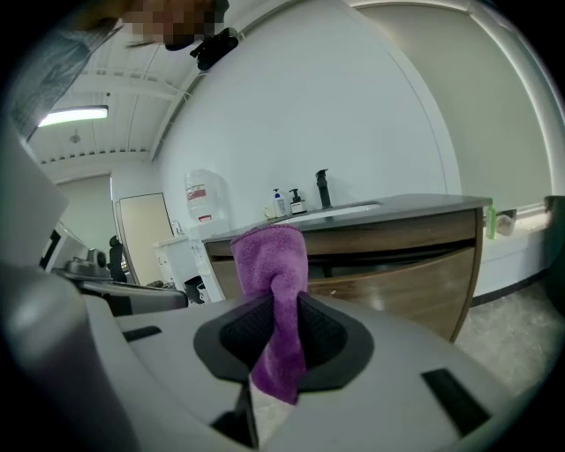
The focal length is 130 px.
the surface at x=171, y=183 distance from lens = 1.736 meters
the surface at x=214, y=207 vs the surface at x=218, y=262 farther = the surface at x=214, y=207
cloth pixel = x=278, y=301
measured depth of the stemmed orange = stemmed orange not visible
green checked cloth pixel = green checked cloth not found
